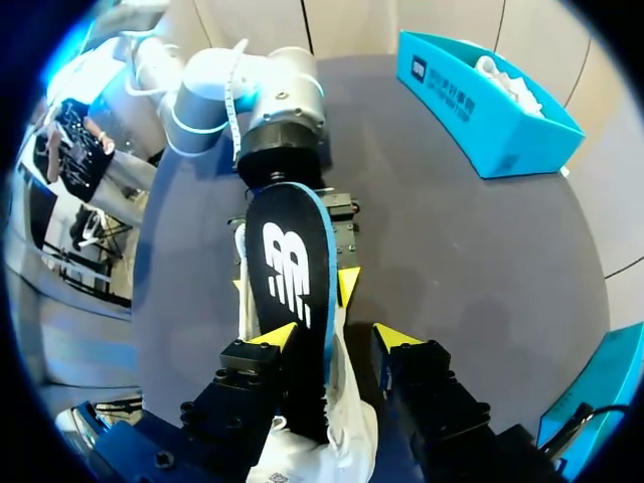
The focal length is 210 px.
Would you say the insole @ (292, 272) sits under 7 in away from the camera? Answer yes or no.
Yes.
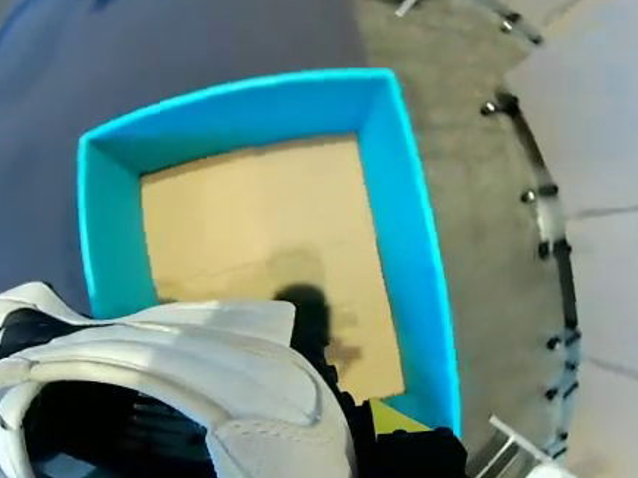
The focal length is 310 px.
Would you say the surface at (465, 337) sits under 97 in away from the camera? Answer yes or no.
Yes.
